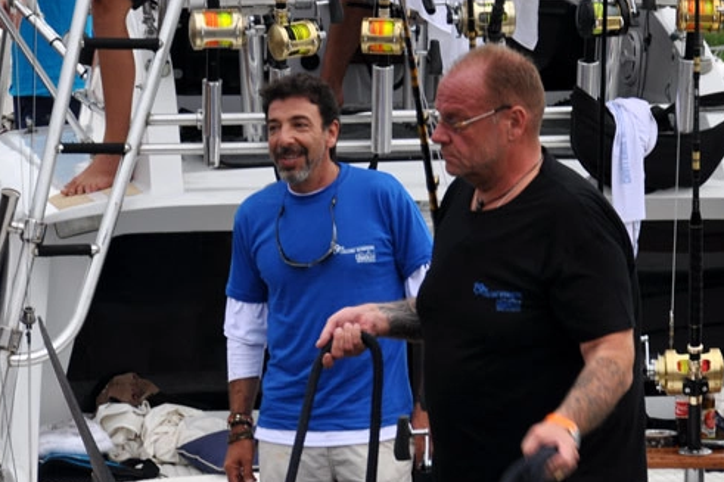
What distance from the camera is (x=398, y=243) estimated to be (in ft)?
30.9

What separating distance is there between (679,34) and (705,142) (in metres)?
1.02

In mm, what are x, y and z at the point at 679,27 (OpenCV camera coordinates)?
(779, -525, 9831)

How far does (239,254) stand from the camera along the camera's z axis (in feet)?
31.6

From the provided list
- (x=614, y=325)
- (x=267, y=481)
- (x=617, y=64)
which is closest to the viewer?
(x=614, y=325)

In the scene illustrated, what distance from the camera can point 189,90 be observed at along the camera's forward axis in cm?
1671

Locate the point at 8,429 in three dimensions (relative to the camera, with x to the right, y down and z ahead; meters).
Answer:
(-0.83, 0.44, 9.40)

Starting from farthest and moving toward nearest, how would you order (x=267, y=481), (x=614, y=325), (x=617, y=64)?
1. (x=617, y=64)
2. (x=267, y=481)
3. (x=614, y=325)

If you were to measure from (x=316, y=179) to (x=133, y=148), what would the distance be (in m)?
0.93

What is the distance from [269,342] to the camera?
9615 millimetres

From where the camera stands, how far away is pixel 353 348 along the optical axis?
24.9 feet

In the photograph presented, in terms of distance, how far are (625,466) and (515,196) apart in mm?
526

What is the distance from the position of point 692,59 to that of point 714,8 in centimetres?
23

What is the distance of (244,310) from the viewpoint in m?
9.71

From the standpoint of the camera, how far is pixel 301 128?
9.30 metres

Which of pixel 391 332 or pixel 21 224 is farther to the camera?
pixel 21 224

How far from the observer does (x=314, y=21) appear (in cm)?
1243

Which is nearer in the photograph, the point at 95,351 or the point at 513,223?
the point at 513,223

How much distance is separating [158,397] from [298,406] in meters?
4.13

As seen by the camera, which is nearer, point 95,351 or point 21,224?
point 21,224

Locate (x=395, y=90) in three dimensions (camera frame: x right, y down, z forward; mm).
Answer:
(132, -586, 15593)

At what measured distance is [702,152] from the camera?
11.2m

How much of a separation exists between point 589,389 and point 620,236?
19.4 inches
